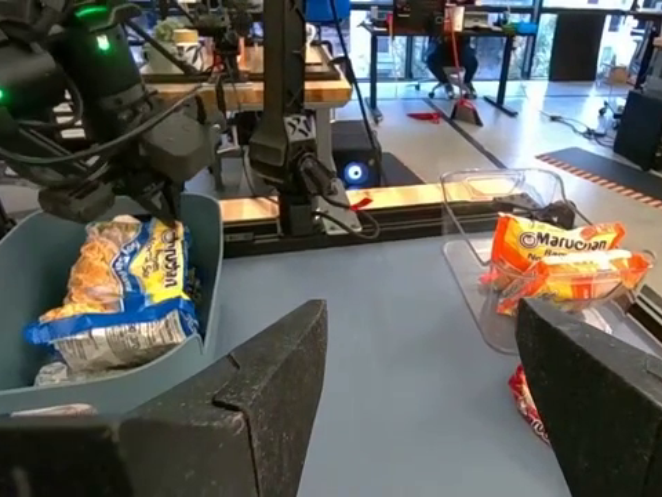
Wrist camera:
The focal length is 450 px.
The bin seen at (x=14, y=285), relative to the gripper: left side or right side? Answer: left
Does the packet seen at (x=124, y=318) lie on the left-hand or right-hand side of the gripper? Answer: left
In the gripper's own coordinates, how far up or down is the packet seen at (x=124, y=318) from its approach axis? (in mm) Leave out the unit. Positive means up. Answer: -111
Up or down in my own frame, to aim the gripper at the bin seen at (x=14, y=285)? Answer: down
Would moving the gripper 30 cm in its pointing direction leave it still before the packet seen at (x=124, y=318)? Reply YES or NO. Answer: NO
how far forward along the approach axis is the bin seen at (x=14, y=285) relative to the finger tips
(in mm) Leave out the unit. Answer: 257
